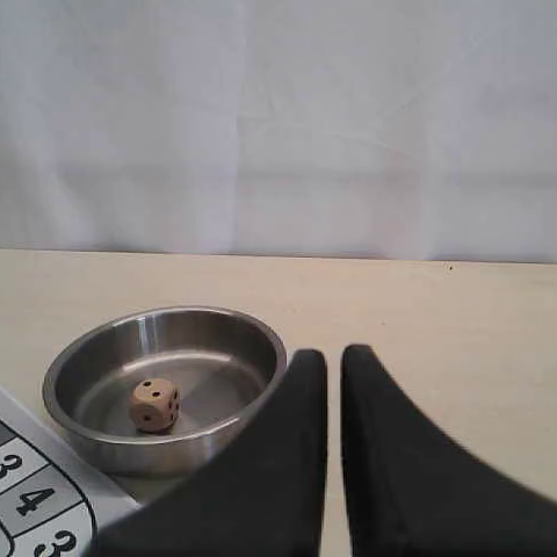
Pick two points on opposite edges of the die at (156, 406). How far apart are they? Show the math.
True size ≈ 3.5 cm
Edge pixels: (131, 406), (179, 406)
Apparent size = 179 − 131 = 48 px
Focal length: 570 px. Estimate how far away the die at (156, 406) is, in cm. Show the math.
Distance from the camera = focal length × true size / apparent size = 570 × 3.5 / 48 = 41.6 cm
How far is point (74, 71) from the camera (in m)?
0.635
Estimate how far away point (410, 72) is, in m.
0.624
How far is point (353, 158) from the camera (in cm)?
67.3
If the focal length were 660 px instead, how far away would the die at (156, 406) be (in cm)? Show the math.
Distance from the camera = focal length × true size / apparent size = 660 × 3.5 / 48 = 48.1 cm
